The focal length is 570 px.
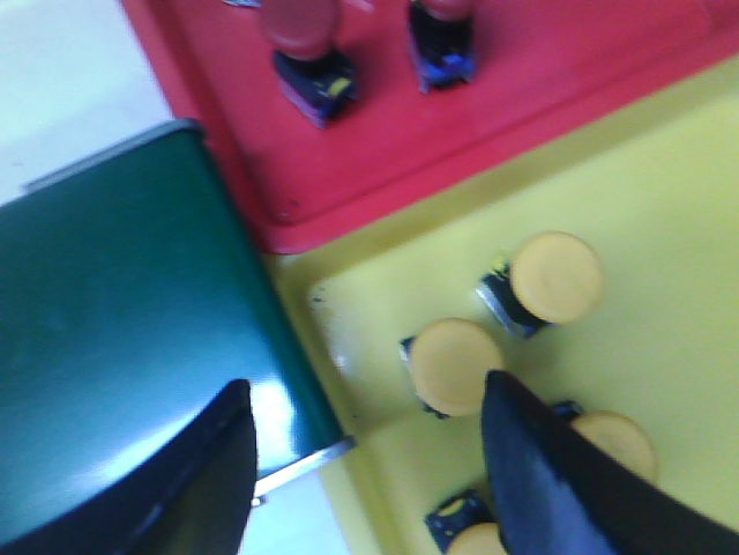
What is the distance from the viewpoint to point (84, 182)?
248mm

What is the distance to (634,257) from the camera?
310 millimetres

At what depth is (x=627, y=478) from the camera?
0.250 feet

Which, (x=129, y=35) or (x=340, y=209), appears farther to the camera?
(x=129, y=35)

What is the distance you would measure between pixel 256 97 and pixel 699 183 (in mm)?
253

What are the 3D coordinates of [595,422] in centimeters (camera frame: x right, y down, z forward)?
(9.1, 6.2, 22.6)

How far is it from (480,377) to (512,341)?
0.085m

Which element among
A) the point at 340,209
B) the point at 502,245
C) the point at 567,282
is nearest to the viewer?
the point at 567,282

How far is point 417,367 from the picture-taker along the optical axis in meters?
0.227

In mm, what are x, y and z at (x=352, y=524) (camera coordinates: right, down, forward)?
(-6, 121, 267)

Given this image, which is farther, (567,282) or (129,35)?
(129,35)

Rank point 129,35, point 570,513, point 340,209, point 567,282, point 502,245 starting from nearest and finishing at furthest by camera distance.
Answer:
1. point 570,513
2. point 567,282
3. point 340,209
4. point 502,245
5. point 129,35

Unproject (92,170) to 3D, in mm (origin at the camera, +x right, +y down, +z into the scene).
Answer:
(-119, -41, 249)

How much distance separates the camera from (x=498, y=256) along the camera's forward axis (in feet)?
1.023

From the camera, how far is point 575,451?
0.083 meters

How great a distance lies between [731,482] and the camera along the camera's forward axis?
288mm

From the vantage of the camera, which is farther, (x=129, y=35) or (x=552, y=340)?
(x=129, y=35)

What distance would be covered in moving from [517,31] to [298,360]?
23.3cm

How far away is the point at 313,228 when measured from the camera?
0.286m

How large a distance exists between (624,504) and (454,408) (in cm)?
15.7

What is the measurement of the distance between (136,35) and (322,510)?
265mm

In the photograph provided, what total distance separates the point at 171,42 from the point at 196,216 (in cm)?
12.4

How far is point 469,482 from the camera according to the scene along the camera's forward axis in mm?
291
